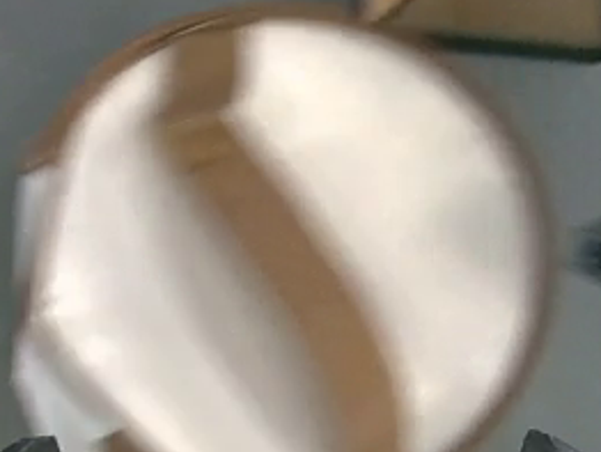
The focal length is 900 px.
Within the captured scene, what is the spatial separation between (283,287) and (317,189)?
0.034 metres

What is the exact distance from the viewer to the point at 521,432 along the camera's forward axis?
488 mm

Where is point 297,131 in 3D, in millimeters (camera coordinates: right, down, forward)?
(-1, -29, 289)

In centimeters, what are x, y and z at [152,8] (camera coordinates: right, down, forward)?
(-7.6, -11.0, 47.3)

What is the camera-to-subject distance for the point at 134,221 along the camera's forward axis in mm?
267

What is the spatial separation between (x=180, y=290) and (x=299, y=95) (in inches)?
2.95

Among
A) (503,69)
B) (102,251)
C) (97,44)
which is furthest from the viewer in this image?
(503,69)

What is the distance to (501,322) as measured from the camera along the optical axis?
0.950 ft

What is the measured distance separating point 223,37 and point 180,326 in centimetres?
9.3

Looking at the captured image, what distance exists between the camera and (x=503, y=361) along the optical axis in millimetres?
286

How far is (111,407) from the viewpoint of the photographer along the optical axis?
9.85 inches

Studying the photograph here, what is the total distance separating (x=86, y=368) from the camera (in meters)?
0.250

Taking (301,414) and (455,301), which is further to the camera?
(455,301)

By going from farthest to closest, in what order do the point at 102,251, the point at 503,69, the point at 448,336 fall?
the point at 503,69, the point at 448,336, the point at 102,251

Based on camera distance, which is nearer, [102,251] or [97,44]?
[102,251]

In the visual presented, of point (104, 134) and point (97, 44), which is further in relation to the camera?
point (97, 44)

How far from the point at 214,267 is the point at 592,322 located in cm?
32.2

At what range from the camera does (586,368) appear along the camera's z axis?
1.682 feet

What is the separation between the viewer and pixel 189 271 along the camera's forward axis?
267 millimetres

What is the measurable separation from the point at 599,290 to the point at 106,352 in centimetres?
35.9

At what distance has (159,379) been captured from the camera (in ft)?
0.841

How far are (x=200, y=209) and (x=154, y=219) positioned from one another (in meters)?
0.014

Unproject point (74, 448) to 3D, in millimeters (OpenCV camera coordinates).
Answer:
(-68, 67, 263)
